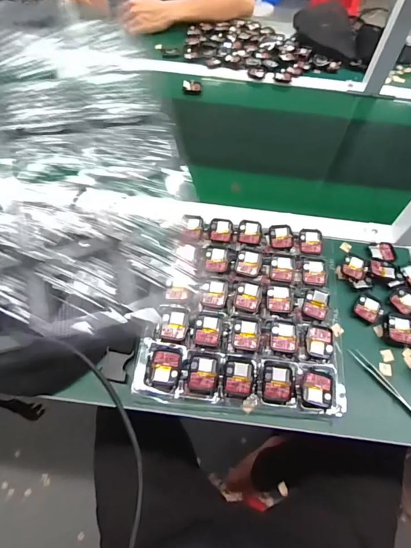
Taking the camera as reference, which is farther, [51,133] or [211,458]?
[211,458]

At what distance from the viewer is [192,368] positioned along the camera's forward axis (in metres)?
0.437

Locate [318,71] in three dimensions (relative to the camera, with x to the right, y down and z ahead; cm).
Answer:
(28.8, -51.5, 80.0)

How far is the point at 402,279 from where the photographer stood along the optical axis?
0.513 metres

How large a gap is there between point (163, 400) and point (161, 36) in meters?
0.909

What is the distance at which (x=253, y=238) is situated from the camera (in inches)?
20.92

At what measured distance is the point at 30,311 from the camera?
220 millimetres

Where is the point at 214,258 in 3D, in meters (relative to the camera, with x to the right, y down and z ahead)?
(0.014, -0.025, 0.511)

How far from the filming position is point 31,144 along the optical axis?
23.8 centimetres

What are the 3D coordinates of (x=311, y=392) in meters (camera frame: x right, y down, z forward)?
(0.134, 0.148, 0.429)

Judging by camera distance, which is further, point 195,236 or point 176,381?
point 195,236

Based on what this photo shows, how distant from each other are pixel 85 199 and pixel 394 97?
2.470 feet

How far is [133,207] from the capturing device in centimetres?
51.5

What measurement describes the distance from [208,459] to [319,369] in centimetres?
77.0

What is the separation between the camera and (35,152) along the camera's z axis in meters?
0.238

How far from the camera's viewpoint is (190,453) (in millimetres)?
747

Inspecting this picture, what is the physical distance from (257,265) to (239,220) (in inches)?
3.35

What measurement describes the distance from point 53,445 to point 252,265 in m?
0.911

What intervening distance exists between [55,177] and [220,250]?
309 mm

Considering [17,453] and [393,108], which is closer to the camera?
[393,108]

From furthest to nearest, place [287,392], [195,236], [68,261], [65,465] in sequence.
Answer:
[65,465], [195,236], [287,392], [68,261]

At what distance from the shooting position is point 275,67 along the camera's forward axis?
791mm

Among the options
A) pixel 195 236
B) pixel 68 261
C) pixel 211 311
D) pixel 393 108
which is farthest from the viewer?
pixel 393 108
